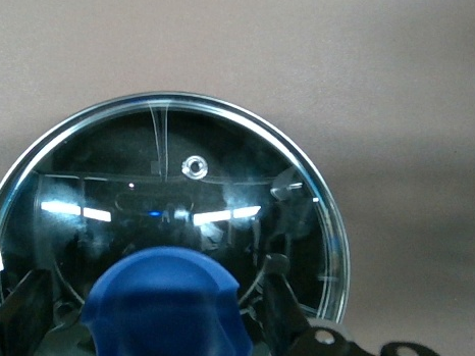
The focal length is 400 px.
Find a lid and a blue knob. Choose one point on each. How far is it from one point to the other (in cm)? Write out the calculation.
Lid: at (146, 170), depth ≈ 18.9 cm
Blue knob: at (160, 313), depth ≈ 13.3 cm
Offset across the image ≈ 4.6 cm
Depth offset = 18.9 - 13.3 = 5.6 cm
Distance = √(offset across the image² + depth offset²) = √(4.6² + 5.6²) = 7.2 cm
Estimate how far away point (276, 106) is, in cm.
26.4
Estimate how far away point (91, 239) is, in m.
0.19
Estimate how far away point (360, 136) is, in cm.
26.8
